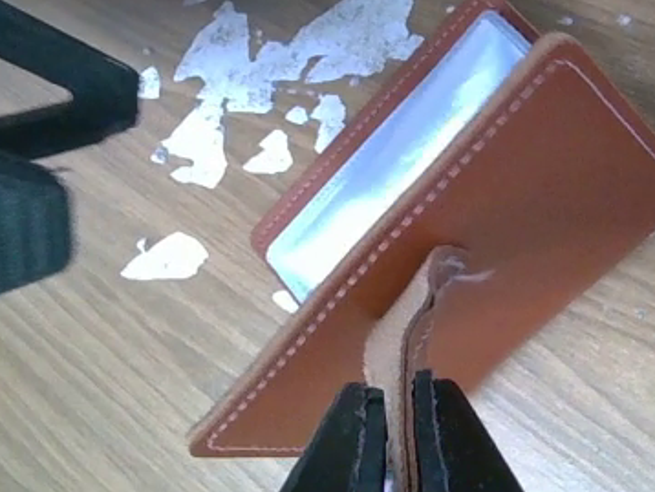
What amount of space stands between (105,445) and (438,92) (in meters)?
0.17

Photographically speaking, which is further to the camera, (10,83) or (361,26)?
(10,83)

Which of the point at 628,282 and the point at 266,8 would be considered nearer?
the point at 628,282

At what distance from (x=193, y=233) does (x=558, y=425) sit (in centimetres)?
13.2

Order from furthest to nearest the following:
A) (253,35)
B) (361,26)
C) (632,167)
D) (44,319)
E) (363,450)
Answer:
(44,319), (253,35), (361,26), (632,167), (363,450)

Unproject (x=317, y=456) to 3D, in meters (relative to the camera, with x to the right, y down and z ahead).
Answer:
(-0.001, 0.021, 0.074)

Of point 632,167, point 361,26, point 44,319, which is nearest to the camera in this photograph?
point 632,167

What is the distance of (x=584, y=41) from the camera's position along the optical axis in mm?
182

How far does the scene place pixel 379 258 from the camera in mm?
124

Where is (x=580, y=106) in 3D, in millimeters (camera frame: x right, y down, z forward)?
(44, -24, 120)

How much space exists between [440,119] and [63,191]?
0.10 metres

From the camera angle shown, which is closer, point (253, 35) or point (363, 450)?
point (363, 450)

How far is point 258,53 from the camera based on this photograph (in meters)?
0.24

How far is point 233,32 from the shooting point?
0.24 metres

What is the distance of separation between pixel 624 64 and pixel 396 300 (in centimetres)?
9.9

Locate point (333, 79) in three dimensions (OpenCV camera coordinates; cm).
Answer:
(0.2, -5.2, 22.1)

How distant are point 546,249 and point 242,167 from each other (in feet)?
0.39

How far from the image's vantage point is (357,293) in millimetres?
127

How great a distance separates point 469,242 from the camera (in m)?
0.13

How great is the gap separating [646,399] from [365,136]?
0.10 meters

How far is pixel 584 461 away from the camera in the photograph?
182mm

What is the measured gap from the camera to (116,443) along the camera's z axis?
0.26 metres

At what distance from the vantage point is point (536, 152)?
124mm
